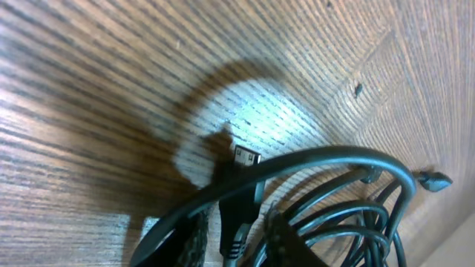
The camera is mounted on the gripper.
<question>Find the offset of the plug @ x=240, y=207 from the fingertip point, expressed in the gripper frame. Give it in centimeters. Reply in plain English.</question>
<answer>About 0.2 cm right, 1.3 cm up and 0.7 cm back.</answer>
